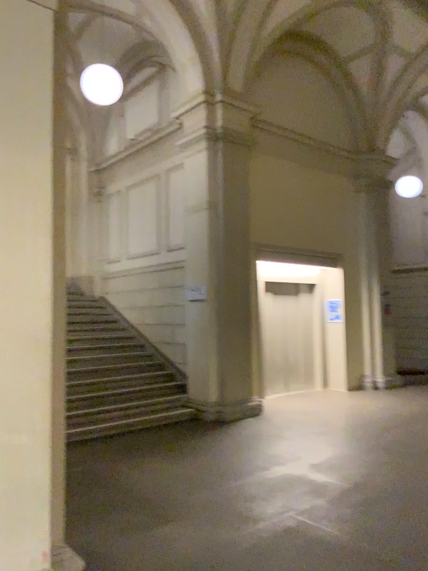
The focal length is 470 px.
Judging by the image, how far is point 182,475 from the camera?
4344mm

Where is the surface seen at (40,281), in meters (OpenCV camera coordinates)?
(-0.87, -0.01, 2.36)

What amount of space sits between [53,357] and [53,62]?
1.54 m

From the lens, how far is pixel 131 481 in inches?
165

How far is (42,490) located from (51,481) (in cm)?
5

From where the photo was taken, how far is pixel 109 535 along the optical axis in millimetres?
3203

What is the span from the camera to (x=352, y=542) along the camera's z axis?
10.2 ft

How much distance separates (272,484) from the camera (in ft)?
13.5

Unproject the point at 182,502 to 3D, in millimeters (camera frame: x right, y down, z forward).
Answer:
(-255, 1731, 3756)

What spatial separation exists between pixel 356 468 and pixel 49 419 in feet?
10.7

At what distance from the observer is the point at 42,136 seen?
2.41m

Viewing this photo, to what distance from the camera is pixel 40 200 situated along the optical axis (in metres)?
2.38

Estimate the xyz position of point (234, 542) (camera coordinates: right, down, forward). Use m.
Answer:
(0.13, 1.69, 3.09)

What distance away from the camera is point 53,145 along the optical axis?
8.02 feet

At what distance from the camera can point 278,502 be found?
376 cm
